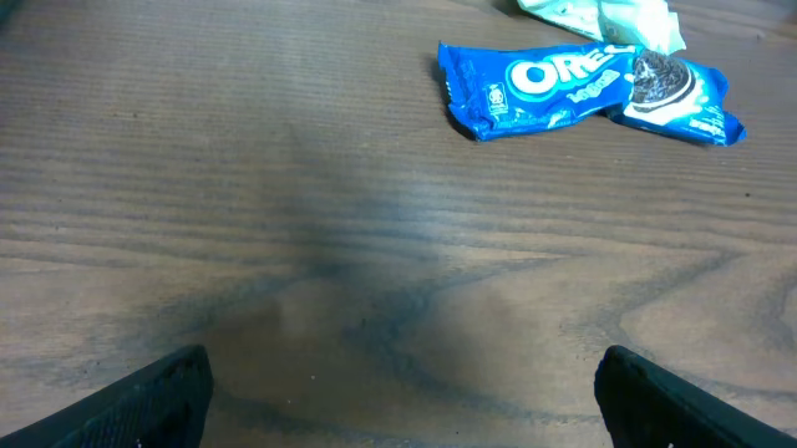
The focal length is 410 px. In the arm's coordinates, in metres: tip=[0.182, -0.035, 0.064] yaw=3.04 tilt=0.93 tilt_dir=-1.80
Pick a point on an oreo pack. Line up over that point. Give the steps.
Oreo pack: pixel (521, 91)
Going straight down, the gripper lands at: (365, 392)
Error right in the image: about 0.073 m
Error up in the image: about 0.149 m
Image right, in the arm's axes = (cos(yaw), sin(yaw)) = (cos(3.04), sin(3.04)) = (-0.995, 0.101)
Image up, in the arm's axes = (-sin(yaw), cos(yaw)) = (-0.101, -0.995)
Move = error right * image right + error up * image up = 0.073 * (-0.995, 0.101) + 0.149 * (-0.101, -0.995) = (-0.088, -0.141) m
New position = tip + move = (0.182, -0.035) + (-0.088, -0.141) = (0.094, -0.176) m
Length of the move = sqrt((-0.088)^2 + (-0.141)^2) = 0.166 m
Lined up already (within 0.02 m)? 0.166 >= 0.02, so no
